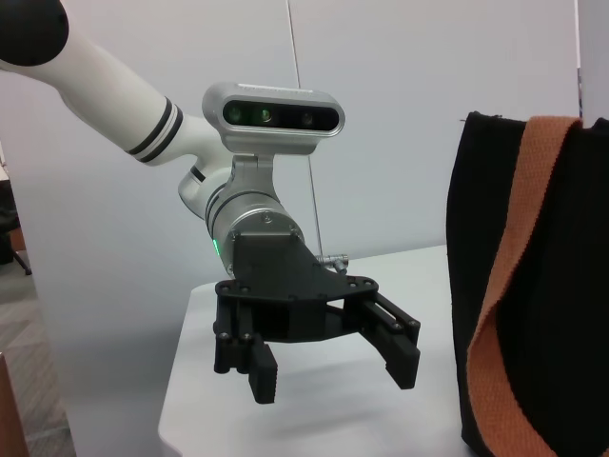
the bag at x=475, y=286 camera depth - 32.0 centimetres
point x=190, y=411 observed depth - 45.6 centimetres
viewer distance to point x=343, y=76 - 79.6 centimetres
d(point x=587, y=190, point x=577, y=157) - 1.6 centimetres
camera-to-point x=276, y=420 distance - 42.8 centimetres
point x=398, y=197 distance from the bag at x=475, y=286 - 52.6 centimetres
